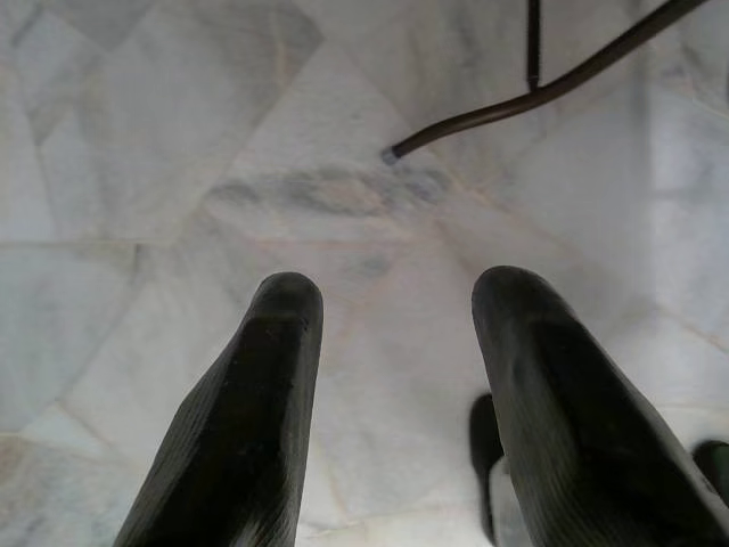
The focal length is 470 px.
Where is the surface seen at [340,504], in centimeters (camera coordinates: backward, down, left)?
(-63.3, 31.9, 3.7)

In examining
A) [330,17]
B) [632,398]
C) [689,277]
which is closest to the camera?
[632,398]

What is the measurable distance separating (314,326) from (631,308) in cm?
66.2

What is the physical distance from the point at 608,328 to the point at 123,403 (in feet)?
2.349

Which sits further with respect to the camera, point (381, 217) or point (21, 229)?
point (21, 229)

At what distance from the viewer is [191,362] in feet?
2.287

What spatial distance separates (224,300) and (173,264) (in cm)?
11.0

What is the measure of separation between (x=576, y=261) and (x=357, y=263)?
311mm

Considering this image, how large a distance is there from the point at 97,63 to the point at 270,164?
42.6 centimetres

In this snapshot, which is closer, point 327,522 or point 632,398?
point 632,398

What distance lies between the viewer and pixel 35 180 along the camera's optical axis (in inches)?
33.17

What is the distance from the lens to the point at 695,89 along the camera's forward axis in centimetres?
67.0

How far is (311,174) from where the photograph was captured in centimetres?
72.3

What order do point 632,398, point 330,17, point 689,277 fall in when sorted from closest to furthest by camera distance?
point 632,398 → point 689,277 → point 330,17

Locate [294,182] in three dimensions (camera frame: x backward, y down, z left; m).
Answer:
(-0.726, -0.138, 0.113)

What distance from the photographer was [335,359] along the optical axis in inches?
26.17

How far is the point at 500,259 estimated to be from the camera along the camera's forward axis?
658mm

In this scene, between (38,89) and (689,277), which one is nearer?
(689,277)

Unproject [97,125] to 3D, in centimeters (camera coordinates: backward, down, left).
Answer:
(-84.3, -26.5, 49.1)

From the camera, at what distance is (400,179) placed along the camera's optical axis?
69.9 cm

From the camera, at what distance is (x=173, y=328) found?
71.3cm

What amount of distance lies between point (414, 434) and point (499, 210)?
1.112 feet

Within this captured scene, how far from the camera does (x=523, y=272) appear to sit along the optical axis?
0.100 metres
